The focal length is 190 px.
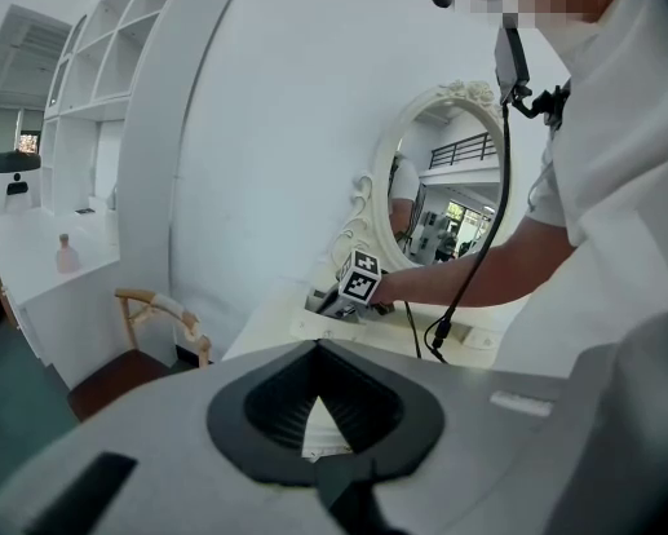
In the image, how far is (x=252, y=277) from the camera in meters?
0.728

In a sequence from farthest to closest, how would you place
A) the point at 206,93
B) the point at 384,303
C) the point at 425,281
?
the point at 206,93 → the point at 384,303 → the point at 425,281

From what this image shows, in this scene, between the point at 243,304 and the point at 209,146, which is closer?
the point at 209,146

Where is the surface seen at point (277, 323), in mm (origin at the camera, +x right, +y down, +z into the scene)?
(-144, 148, 483)

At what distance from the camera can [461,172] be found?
1.968ft

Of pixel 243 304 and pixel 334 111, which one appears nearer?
pixel 334 111

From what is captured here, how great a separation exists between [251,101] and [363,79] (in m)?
0.382

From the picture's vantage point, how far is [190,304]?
0.791 metres

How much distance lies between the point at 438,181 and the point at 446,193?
0.053m

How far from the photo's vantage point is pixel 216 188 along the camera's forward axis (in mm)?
596

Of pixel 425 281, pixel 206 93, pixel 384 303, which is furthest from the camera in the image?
pixel 206 93

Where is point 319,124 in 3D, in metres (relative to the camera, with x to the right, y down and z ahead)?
(-0.035, -0.451, 0.524)

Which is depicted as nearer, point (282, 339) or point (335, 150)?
point (282, 339)

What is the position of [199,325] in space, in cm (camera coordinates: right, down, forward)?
(-38.5, 17.7, 48.3)

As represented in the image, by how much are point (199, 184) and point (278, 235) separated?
0.371 metres

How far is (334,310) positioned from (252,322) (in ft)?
0.671

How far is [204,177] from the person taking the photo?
57.9 cm

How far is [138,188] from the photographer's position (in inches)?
16.34

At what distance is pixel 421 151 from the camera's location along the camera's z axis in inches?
22.42

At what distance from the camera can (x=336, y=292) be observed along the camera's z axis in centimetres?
46.2

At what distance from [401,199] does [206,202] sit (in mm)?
707

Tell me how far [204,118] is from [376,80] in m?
0.616

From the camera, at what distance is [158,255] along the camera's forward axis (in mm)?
609
